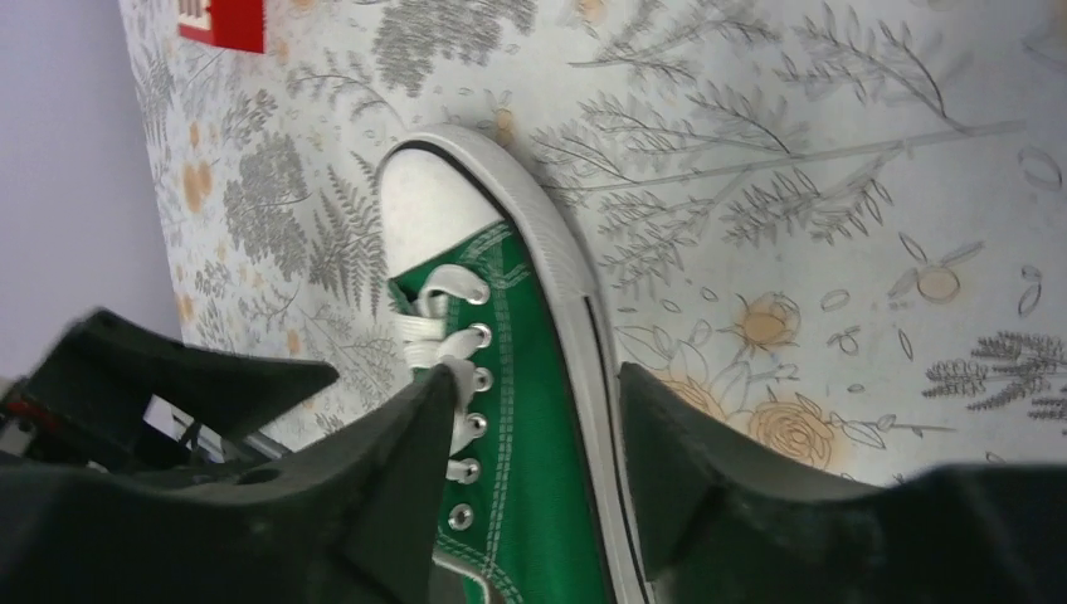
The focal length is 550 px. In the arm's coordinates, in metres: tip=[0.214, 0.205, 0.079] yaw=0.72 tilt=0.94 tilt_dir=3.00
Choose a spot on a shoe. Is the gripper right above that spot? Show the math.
Shoe: pixel (491, 282)
Spot straight below the gripper: (665, 326)
Offset right in the image: about -0.054 m
Offset up in the image: about 0.016 m
Image right, in the arm's axes = (cos(yaw), sin(yaw)) = (cos(0.72), sin(0.72)) = (0.752, 0.659)
Image up, in the arm's axes = (-sin(yaw), cos(yaw)) = (-0.659, 0.752)
Move = offset right * image right + offset up * image up = -0.054 * (0.752, 0.659) + 0.016 * (-0.659, 0.752) = (-0.051, -0.024) m
New position = tip + move = (0.214, 0.205) + (-0.051, -0.024) = (0.163, 0.181) m
Distance to move = sqrt((-0.051)^2 + (-0.024)^2) = 0.056 m
Lined up (within 0.02 m)? 0.056 >= 0.02, so no
